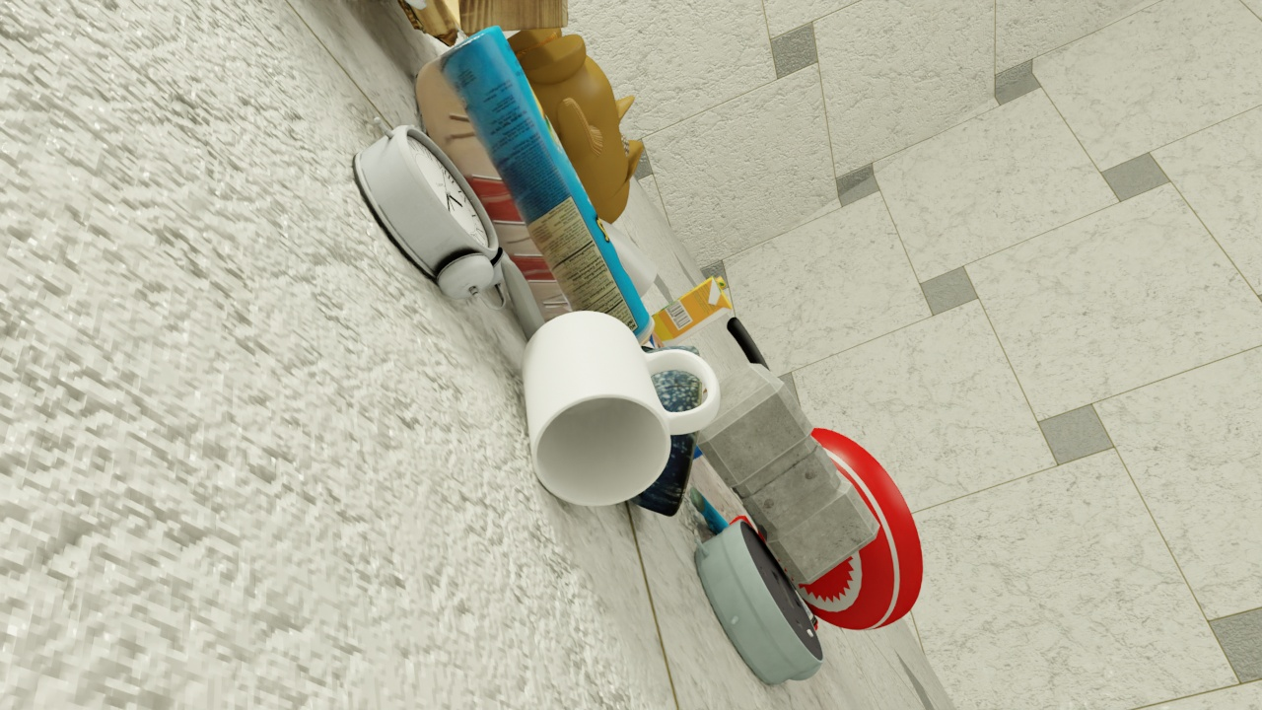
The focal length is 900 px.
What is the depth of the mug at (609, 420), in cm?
51.5
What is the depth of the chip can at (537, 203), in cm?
60.8
